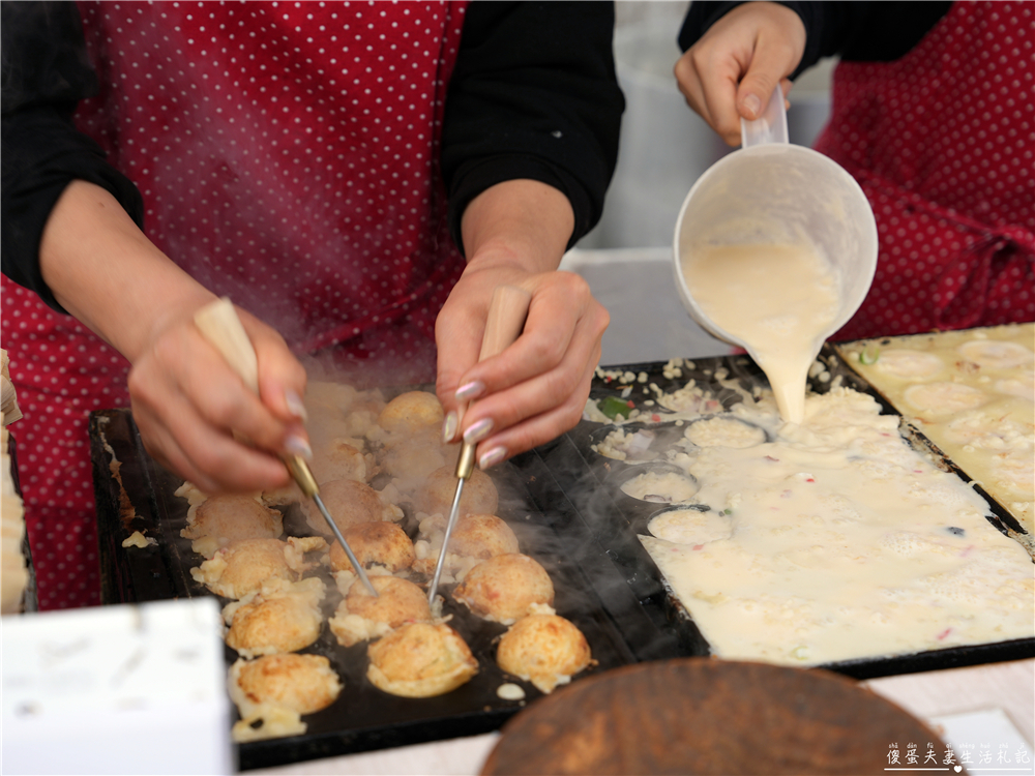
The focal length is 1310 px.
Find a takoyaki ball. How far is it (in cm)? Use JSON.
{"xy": [256, 564], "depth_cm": 50.4}
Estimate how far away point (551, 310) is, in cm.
49.3
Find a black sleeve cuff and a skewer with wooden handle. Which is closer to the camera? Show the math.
Black sleeve cuff: pixel (515, 171), depth ≈ 63.3 cm
Skewer with wooden handle: pixel (493, 345), depth ≈ 49.1 cm
Depths: 49.1 < 63.3
Answer: skewer with wooden handle
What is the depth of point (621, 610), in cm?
49.4
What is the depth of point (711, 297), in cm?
64.7
